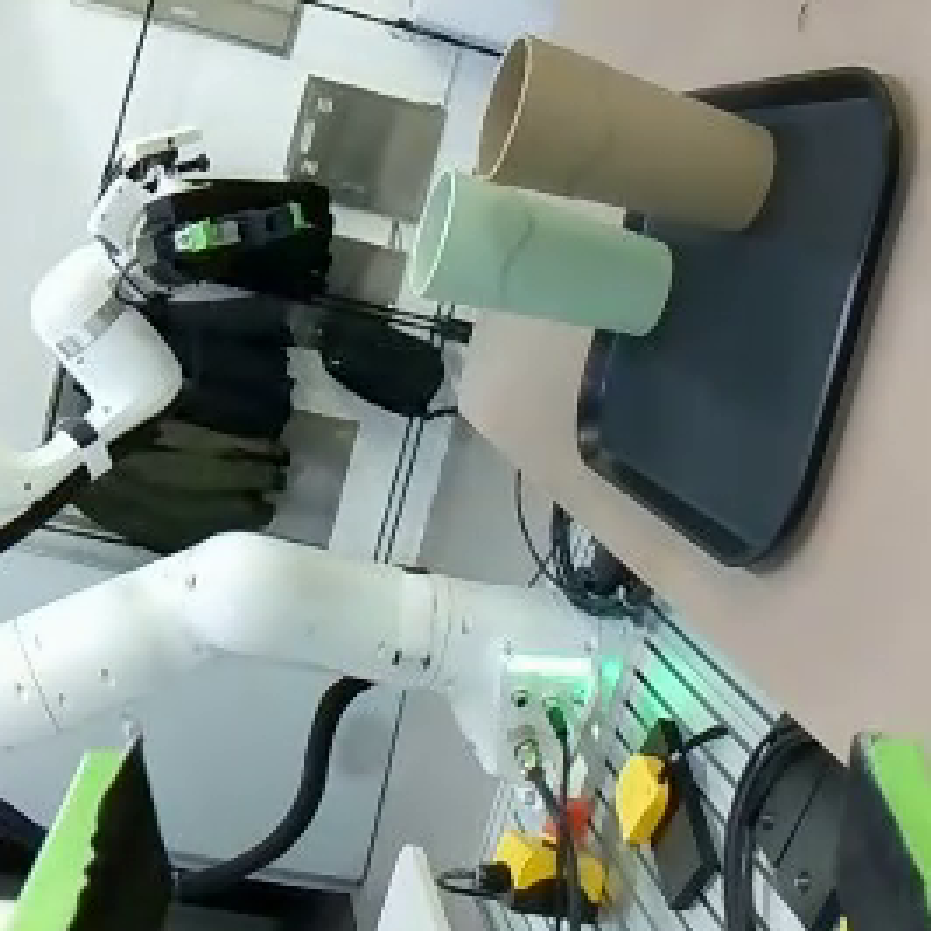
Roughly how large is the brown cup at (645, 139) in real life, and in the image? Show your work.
Physical size ≈ 16.6 cm
Edges: (492, 105), (772, 167)
Size in the image = √((772 − 492)² + (167 − 105)²) = 287 px
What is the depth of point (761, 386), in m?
0.673
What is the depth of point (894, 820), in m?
0.117
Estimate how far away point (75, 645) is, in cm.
102.5
